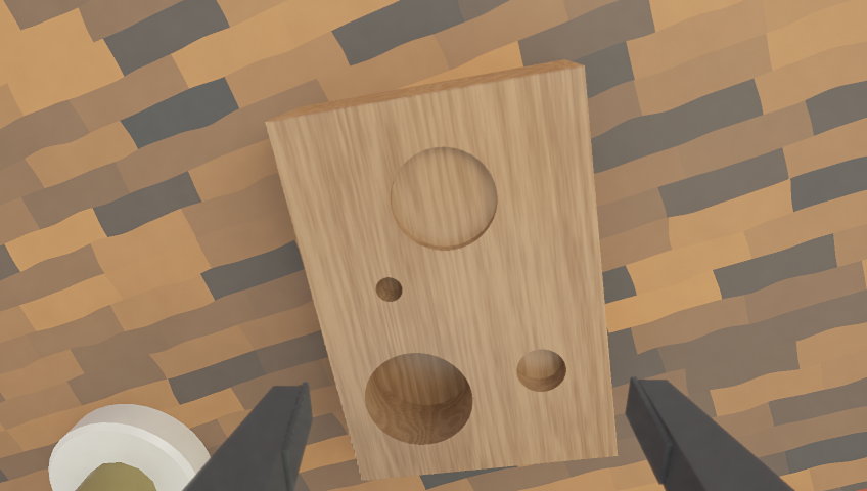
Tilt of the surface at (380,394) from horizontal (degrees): 90
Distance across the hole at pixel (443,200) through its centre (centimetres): 4.2
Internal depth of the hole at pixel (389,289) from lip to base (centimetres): 1.2
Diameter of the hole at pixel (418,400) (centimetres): 4.9
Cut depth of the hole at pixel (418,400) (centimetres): 3.1
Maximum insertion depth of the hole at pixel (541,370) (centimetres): 1.0
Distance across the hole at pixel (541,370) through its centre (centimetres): 2.2
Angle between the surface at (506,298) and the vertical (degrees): 90
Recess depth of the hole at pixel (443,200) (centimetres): 0.5
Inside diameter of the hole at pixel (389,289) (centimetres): 1.1
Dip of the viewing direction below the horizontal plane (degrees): 69
